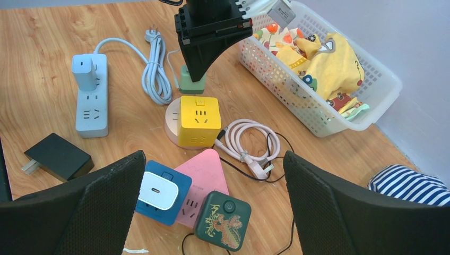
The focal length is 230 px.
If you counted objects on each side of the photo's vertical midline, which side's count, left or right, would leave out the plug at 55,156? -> right
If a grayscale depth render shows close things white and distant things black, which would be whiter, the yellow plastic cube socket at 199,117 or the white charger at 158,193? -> the white charger
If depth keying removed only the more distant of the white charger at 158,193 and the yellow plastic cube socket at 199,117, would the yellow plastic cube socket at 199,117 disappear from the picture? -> yes
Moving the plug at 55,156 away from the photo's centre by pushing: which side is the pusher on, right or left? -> right
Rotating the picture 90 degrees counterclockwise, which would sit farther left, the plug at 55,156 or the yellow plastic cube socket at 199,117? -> the yellow plastic cube socket
